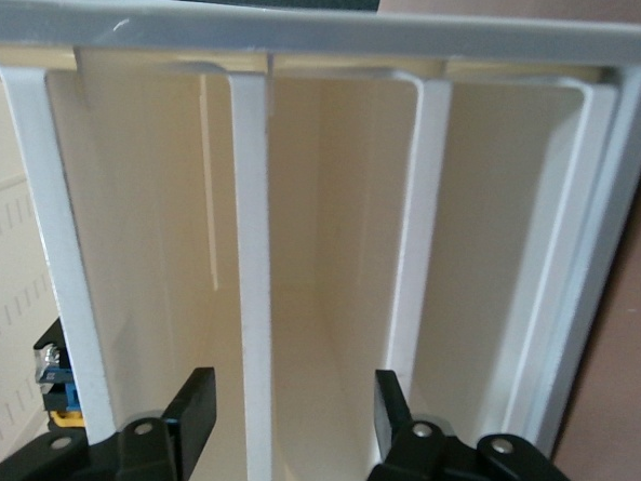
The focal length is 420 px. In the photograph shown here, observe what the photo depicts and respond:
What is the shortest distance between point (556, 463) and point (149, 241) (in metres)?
0.244

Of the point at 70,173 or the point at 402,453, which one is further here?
the point at 70,173

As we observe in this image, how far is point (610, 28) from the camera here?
14.7cm

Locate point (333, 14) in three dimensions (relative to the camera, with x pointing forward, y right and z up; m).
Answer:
(0.130, 0.004, 0.070)

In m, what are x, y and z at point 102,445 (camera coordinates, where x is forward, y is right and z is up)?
(0.113, -0.060, -0.056)

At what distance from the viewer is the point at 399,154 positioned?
0.176 meters

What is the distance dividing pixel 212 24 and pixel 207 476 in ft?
0.805

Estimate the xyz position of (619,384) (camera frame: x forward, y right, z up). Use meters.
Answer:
(0.181, 0.131, -0.063)

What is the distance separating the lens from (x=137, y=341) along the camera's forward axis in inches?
7.88

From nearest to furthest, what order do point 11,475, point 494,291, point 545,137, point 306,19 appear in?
1. point 11,475
2. point 306,19
3. point 545,137
4. point 494,291

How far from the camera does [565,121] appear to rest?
0.576ft

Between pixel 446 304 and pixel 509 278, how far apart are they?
40 millimetres

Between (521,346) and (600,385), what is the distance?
36mm

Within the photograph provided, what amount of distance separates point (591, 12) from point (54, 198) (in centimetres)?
24.6

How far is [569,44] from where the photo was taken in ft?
0.486

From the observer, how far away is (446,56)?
0.143 m

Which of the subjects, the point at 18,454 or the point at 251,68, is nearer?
the point at 18,454

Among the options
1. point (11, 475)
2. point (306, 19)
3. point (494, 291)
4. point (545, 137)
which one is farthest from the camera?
point (494, 291)

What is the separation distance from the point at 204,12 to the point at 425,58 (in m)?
0.072

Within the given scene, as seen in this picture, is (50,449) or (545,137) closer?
(50,449)

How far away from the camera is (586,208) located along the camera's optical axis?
0.176 m

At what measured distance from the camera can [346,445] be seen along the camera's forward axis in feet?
1.021

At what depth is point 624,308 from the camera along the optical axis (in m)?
0.180
